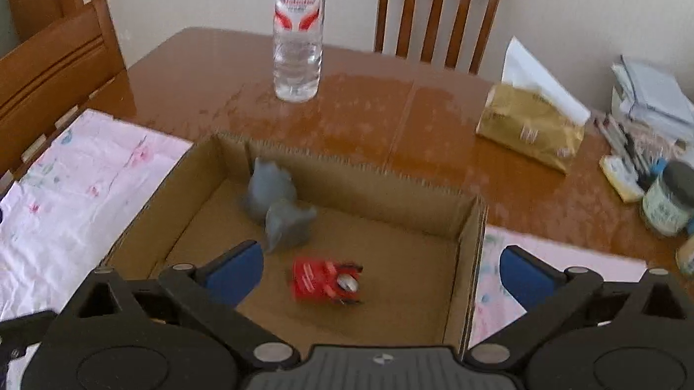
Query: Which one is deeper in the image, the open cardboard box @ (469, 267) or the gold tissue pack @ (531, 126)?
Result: the gold tissue pack
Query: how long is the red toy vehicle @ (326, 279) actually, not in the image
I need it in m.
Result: ~0.047 m
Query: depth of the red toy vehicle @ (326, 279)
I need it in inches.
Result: ~9.4 in
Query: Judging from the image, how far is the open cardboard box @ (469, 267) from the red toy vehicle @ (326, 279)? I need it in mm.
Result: ~100 mm
